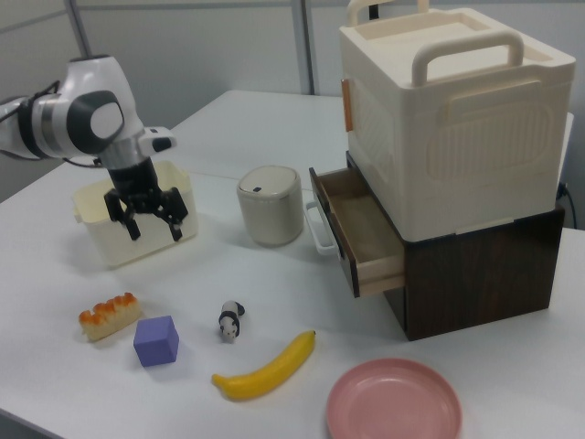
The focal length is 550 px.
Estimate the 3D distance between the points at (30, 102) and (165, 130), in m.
0.221
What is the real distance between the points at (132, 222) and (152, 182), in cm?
12.1
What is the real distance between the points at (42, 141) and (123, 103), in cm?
14.0
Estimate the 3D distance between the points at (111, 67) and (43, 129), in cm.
14.6
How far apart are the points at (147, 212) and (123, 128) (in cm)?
17.2
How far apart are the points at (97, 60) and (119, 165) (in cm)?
17.1
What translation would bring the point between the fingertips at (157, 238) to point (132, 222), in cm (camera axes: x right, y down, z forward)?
-4.7, -2.9, 0.0
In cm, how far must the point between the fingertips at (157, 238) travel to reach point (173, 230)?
5.7
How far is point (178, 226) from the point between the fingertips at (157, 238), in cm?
6.0
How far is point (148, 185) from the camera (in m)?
0.963
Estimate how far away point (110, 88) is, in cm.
86.0
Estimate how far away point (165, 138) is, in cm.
94.8
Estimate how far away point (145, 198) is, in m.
0.987
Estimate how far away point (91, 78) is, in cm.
83.7
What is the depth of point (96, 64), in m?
0.844
